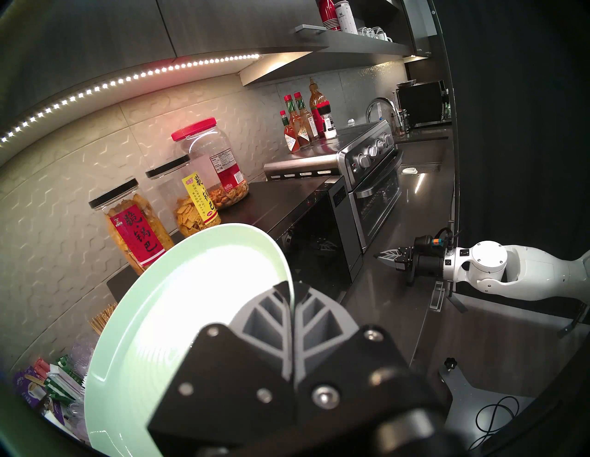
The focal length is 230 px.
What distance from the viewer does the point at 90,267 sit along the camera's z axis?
0.464 metres

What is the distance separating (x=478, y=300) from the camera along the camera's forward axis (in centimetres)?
125.5

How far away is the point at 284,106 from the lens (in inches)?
36.52

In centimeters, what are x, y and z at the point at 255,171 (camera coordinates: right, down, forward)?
(-14.1, -21.0, 83.9)

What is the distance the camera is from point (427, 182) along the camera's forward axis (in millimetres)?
1022

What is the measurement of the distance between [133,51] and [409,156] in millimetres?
1541

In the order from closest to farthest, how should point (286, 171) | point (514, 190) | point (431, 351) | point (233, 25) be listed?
point (233, 25)
point (286, 171)
point (514, 190)
point (431, 351)

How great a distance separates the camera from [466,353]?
1.034 meters

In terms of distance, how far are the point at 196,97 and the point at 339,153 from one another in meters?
0.469

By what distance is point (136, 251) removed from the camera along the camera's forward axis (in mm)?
389

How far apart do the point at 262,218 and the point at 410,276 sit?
1.191 feet

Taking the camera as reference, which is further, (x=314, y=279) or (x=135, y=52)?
(x=314, y=279)

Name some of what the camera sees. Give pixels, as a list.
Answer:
- plate [191,304]

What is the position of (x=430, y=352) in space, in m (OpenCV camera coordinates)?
(0.752, 0.689, 1.112)

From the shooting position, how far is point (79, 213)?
439mm

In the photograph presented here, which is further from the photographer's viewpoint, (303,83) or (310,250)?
(303,83)

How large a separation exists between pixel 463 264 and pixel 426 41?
2739mm

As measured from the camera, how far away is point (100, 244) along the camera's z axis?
1.576ft
